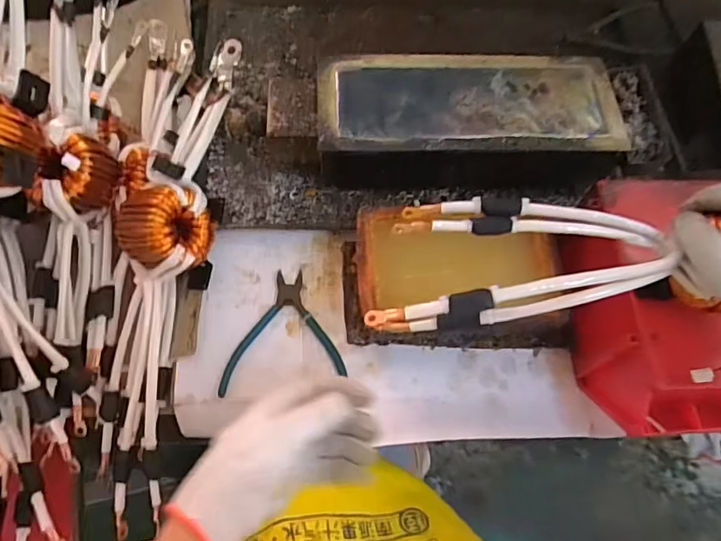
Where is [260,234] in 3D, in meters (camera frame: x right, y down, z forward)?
(-0.114, -0.041, 0.583)

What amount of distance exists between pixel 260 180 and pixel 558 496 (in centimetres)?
115.1

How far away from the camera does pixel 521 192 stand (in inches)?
24.68

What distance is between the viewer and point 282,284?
21.79 inches

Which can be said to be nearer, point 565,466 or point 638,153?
point 638,153

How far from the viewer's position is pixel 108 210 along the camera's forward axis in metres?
0.527

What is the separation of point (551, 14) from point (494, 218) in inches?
20.57

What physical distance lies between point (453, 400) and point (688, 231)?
256 millimetres

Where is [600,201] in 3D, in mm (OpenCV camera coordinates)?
(232, -67, 492)

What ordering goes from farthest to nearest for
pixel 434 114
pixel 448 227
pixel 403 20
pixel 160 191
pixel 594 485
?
pixel 594 485 > pixel 403 20 > pixel 434 114 > pixel 160 191 > pixel 448 227

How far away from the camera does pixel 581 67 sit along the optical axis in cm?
60.9

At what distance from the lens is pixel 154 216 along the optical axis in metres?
0.464

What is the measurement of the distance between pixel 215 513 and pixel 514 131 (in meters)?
0.467

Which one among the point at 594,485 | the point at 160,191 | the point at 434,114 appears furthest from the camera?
the point at 594,485

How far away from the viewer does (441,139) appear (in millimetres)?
545

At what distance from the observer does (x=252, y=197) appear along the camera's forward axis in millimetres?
601

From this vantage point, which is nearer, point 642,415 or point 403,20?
point 642,415

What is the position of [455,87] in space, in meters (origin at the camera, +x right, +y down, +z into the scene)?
(0.108, -0.211, 0.584)

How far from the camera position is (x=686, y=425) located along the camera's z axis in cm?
43.0

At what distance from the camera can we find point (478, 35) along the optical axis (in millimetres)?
748

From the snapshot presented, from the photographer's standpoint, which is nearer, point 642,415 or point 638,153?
point 642,415

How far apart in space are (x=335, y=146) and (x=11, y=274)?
0.351m

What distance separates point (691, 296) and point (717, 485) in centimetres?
124.4
